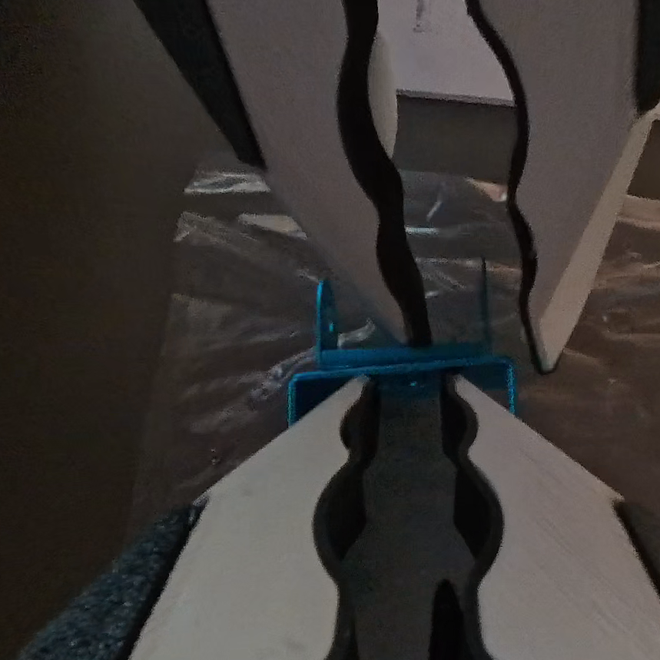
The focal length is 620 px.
i need the depth for pixel (x=65, y=394)
(in cm) 19.9 centimetres.
Give me the direct distance from pixel (x=492, y=432) to pixel (x=330, y=134). (in cm) 6.4 centimetres.
Okay, pixel (x=385, y=584) versus pixel (x=214, y=282): which one's closer to the camera? Pixel (x=385, y=584).
Judge whether pixel (x=593, y=541) lies more than 3 centimetres away from the camera. Yes.
Depth reading at pixel (x=330, y=134) in cm? 12.6 centimetres.
Find the depth of pixel (x=439, y=292). (in cm) 18.1 centimetres.
What distance separates pixel (x=492, y=432) from the camera in cm? 10.5 centimetres.
